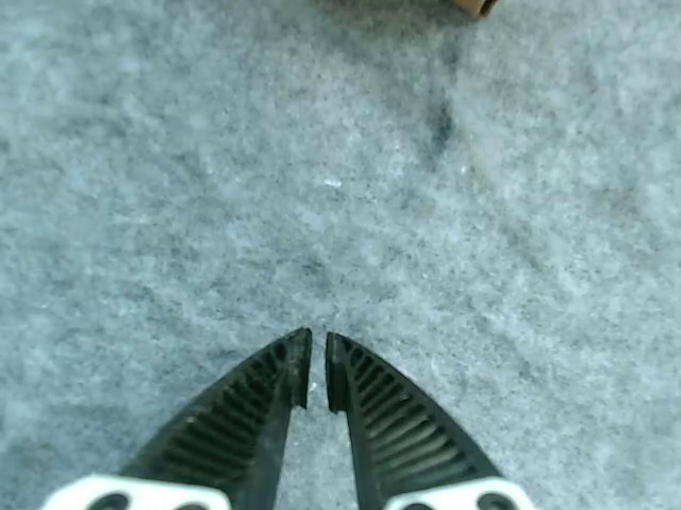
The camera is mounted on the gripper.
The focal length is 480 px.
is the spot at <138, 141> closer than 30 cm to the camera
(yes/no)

yes

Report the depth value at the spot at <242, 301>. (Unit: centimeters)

The depth of the spot at <242, 301> is 13.0 cm.

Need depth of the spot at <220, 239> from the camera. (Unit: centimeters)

From the lens, the spot at <220, 239> is about 13.1 cm away.

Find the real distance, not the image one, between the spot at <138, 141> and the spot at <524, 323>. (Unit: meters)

Straight-line distance, the spot at <138, 141> to the spot at <524, 323>: 0.120 m.

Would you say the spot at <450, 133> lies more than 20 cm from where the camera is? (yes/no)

no

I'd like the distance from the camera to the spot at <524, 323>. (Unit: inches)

The distance from the camera to the spot at <524, 323> is 5.5 in.

